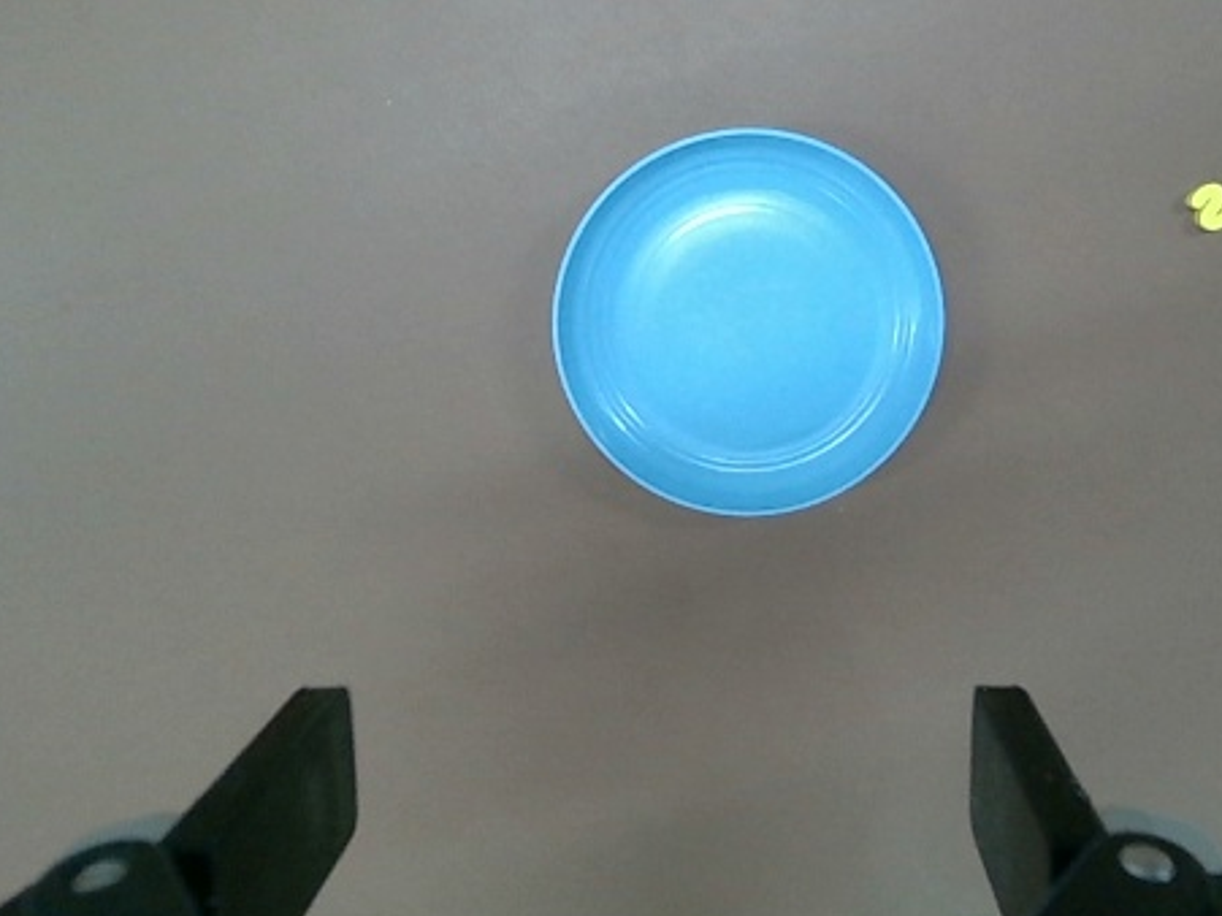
the blue plate near (751, 313) width estimate ... 19.8 cm.
